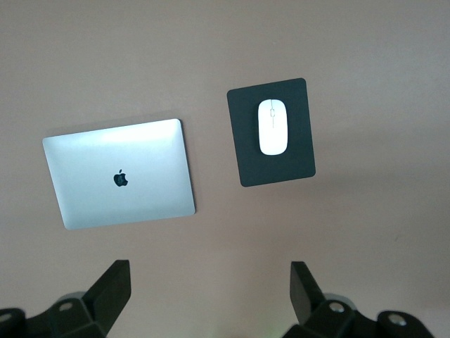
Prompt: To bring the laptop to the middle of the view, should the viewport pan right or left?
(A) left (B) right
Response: (A)

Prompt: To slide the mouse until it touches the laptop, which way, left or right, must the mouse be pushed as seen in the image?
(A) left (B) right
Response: (A)

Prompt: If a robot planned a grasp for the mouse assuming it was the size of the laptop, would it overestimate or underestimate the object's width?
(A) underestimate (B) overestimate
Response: (B)

